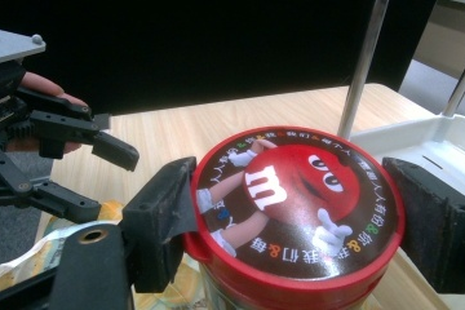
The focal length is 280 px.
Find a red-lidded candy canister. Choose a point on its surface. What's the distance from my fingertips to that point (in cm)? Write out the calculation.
Where the fingertips would meet: at (283, 171), depth ≈ 11.2 cm
Red-lidded candy canister: at (293, 246), depth ≈ 6.9 cm
Ahead = object depth − fingertip depth = 6.9 − 11.2 = -4.3 cm
Right of the fingertips ≈ -0.1 cm
Down from the fingertips ≈ 1.6 cm
Distance = √(ahead² + right² + down²) = √((-4.3)² + (-0.1)² + 1.6²) = 4.6 cm
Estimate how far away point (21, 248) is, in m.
0.96
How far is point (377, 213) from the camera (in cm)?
7.9
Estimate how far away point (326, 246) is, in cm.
7.0
